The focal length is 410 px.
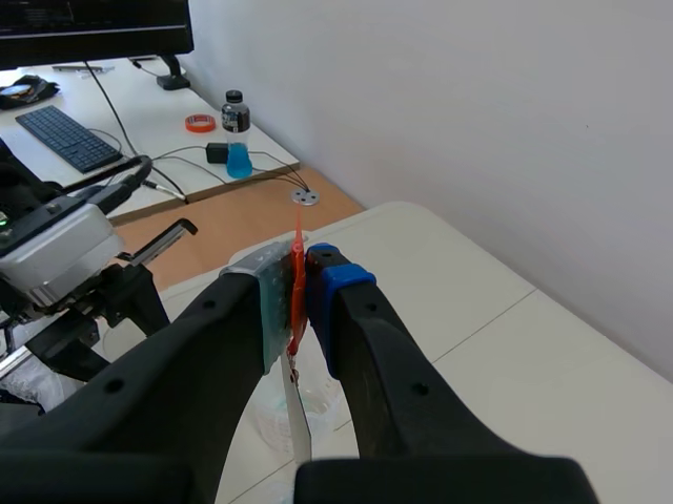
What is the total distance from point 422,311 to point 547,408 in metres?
0.181

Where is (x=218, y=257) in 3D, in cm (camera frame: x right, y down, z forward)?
(-27.0, 1.7, 89.5)

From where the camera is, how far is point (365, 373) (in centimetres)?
7.8

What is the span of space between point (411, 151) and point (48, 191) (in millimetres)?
734

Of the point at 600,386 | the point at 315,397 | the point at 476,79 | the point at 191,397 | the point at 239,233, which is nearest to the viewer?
the point at 191,397

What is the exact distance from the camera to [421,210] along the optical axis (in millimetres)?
713

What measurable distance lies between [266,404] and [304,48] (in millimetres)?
898

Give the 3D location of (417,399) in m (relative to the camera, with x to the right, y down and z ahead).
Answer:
(0.012, 0.023, 0.064)

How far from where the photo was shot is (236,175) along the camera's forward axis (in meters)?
1.115

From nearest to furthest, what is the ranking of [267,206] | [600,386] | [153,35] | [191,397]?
[191,397]
[600,386]
[267,206]
[153,35]

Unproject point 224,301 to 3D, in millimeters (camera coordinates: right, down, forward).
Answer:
(-26, 11, 90)

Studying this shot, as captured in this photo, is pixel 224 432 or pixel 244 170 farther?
pixel 244 170

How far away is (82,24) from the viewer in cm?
113.3

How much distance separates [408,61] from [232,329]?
81.7 cm

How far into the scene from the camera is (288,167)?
3.886 feet

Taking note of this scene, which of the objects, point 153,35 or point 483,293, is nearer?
point 483,293

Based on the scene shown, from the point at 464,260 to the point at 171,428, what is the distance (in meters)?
0.598

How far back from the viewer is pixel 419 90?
802 mm

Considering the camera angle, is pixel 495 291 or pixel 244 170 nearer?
pixel 495 291

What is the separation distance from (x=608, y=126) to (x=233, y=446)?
2.041ft

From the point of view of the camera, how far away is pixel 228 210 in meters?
1.021

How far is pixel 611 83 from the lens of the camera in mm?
545

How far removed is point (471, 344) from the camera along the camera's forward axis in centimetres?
51.1
